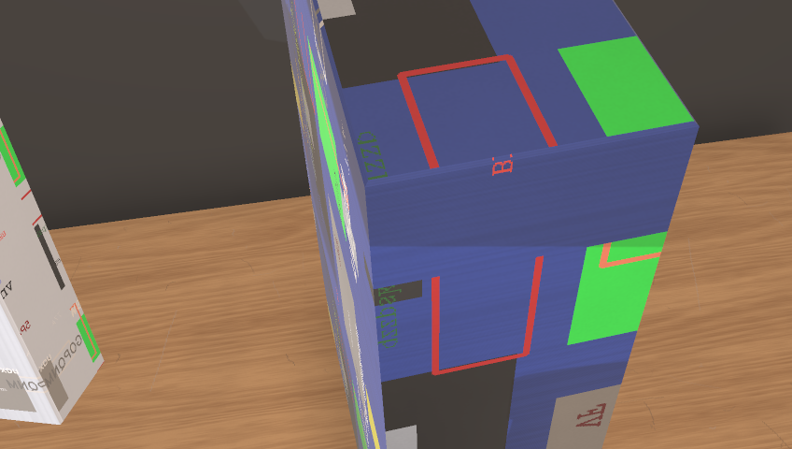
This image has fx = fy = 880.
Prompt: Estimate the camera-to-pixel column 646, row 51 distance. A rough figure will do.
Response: approximately 17 cm

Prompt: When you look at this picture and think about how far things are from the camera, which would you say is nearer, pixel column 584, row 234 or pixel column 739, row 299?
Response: pixel column 584, row 234

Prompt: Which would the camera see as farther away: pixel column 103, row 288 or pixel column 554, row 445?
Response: pixel column 103, row 288

